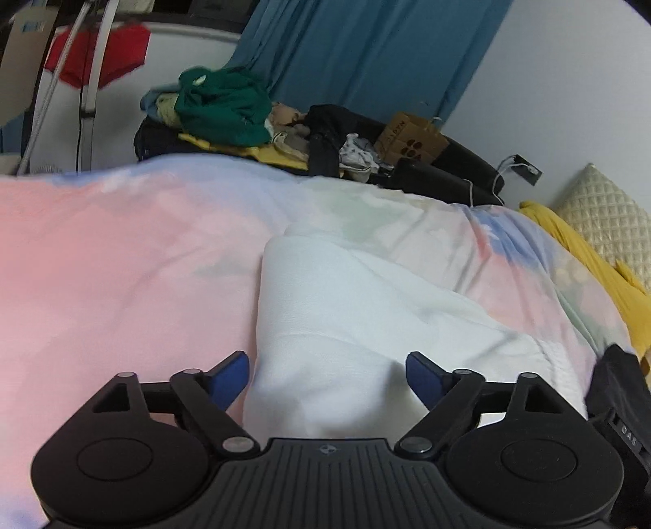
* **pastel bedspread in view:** Yes
